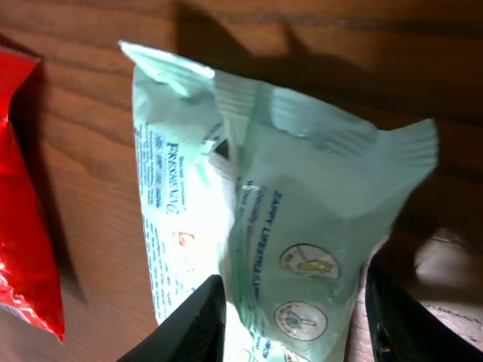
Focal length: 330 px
end effector to the red snack packet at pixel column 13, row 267 axial:
5.5 centimeters.
the red snack packet left or right of hand:
Left.
